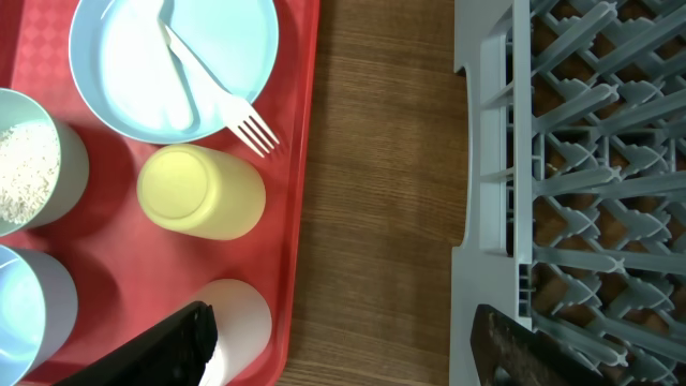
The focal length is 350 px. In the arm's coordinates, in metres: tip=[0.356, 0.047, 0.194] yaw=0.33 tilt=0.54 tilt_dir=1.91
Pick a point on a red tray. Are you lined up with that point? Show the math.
Red tray: at (302, 128)
Spot straight below the gripper: (341, 258)
Error right in the picture ≈ -0.034 m
Error up in the picture ≈ 0.112 m
Picture right, in the arm's axes = (cos(yaw), sin(yaw)) = (cos(0.33), sin(0.33)) = (0.946, 0.324)
Picture up, in the arm's axes = (-sin(yaw), cos(yaw)) = (-0.324, 0.946)
Move = error right × picture right + error up × picture up = -0.034 × (0.946, 0.324) + 0.112 × (-0.324, 0.946) = (-0.068, 0.095) m
Goal = tip + move = (0.356, 0.047) + (-0.068, 0.095) = (0.288, 0.142) m
Distance to move = √((-0.068)² + 0.095²) = 0.117 m
Lined up (within 0.02 m)? 0.117 ≥ 0.02, so no
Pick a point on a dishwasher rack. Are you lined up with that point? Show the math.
Dishwasher rack: at (579, 161)
Spot straight below the gripper: (341, 258)
Error right in the picture ≈ 0.184 m
Error up in the picture ≈ 0.078 m
Picture right, in the arm's axes = (cos(yaw), sin(yaw)) = (cos(0.33), sin(0.33)) = (0.946, 0.324)
Picture up, in the arm's axes = (-sin(yaw), cos(yaw)) = (-0.324, 0.946)
Move = error right × picture right + error up × picture up = 0.184 × (0.946, 0.324) + 0.078 × (-0.324, 0.946) = (0.149, 0.133) m
Goal = tip + move = (0.356, 0.047) + (0.149, 0.133) = (0.505, 0.180) m
Distance to move = √(0.149² + 0.133²) = 0.200 m
Lined up (within 0.02 m)? 0.200 ≥ 0.02, so no
